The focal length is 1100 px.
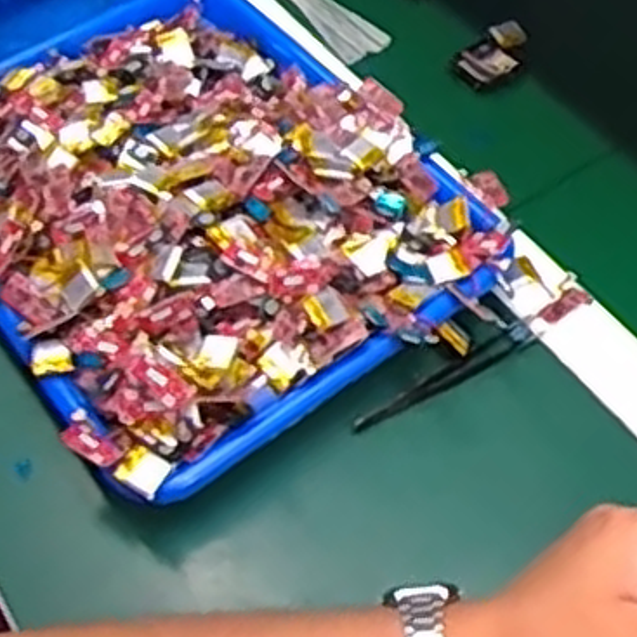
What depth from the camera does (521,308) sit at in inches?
23.22

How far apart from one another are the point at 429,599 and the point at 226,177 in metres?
0.248

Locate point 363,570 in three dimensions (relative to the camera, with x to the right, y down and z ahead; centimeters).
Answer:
(2.1, 11.6, 51.5)

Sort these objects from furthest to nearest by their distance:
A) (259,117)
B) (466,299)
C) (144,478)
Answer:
(259,117) > (466,299) > (144,478)

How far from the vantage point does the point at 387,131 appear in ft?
2.057

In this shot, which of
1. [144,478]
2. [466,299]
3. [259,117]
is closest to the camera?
[144,478]

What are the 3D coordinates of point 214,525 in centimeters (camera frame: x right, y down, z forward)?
(-5.1, 10.1, 55.1)

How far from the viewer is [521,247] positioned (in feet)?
1.987

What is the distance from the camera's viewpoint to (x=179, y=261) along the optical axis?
0.549 m

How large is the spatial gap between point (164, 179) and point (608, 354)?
256mm

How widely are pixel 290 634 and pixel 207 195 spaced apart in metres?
0.237

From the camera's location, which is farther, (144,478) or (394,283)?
(394,283)

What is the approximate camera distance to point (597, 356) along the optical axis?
1.901 ft

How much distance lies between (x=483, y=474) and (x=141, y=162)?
0.253m

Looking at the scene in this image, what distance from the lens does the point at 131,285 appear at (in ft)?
1.829

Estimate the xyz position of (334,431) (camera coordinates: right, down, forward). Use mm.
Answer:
(8, 57, 565)

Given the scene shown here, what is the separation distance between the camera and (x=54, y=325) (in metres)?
0.567

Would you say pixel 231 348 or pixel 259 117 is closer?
pixel 231 348

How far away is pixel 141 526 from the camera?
555 mm

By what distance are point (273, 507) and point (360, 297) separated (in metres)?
0.113

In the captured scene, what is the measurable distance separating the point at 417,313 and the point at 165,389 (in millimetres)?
136

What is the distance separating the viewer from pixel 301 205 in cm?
58.2

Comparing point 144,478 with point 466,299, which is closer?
point 144,478
